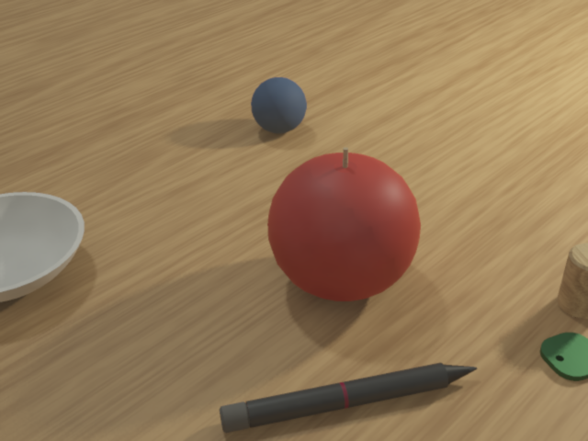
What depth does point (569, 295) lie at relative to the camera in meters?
0.370

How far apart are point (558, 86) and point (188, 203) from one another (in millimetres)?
318

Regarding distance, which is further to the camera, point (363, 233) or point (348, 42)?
point (348, 42)

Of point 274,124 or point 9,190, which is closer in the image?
point 9,190

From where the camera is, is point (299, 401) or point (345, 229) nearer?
point (299, 401)

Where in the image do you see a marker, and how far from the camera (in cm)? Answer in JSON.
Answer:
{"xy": [339, 396], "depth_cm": 32.3}

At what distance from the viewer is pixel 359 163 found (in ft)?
1.190

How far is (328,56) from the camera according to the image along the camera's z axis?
0.643 m

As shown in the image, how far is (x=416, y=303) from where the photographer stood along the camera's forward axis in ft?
1.264

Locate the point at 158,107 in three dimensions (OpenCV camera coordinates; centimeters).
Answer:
(-10.5, -8.7, 56.9)

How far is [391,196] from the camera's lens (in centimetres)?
35.2

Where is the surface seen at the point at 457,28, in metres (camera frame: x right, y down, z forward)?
(0.154, -0.180, 0.691)

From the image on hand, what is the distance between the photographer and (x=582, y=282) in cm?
36.1

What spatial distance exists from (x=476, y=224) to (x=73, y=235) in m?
0.234

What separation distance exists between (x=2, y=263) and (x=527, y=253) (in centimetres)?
29.5

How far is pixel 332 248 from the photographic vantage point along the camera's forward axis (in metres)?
0.343

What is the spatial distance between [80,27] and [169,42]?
100 mm

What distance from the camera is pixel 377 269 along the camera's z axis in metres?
0.350
